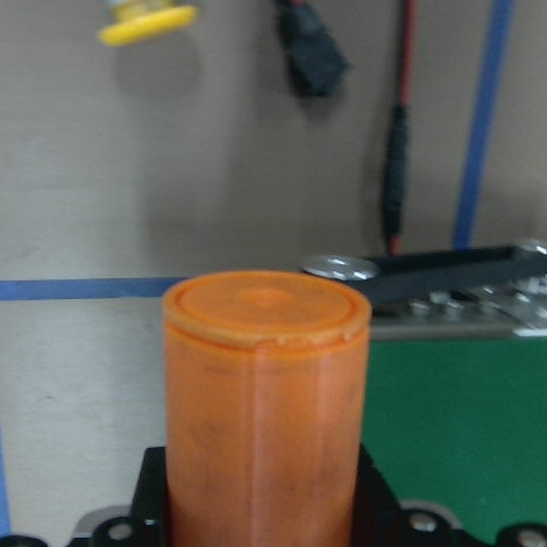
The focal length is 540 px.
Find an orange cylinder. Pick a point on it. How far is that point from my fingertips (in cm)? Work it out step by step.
Where the fingertips would meet: at (252, 474), depth ≈ 16.0 cm
Orange cylinder: at (268, 346), depth ≈ 10.8 cm
Forward = object depth - fingertip depth = 10.8 - 16.0 = -5.2 cm
Right of the fingertips ≈ -0.1 cm
Down from the fingertips ≈ -4.5 cm
Total distance = √(forward² + right² + down²) = √((-5.2)² + (-0.1)² + (-4.5)²) = 6.9 cm
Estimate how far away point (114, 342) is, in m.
0.274
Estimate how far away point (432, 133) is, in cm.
25.8
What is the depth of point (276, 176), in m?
0.257
